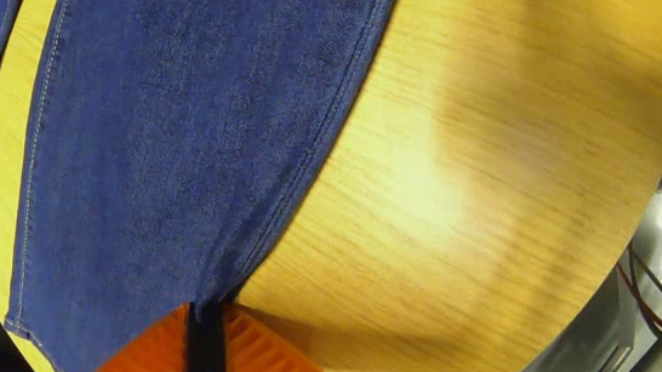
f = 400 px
Input: Point column 183, row 177 is how far from the camera?
Output: approx. 14.1 cm
Input: Tell me the distance from the viewpoint to point column 109, row 207.
Output: approx. 16.0 cm
Input: How far does point column 409, row 366 lie from the point of view of this shot?
Output: approx. 11.6 cm
Input: Estimate how far from the lens point column 112, row 217 is.
Output: approx. 15.9 cm
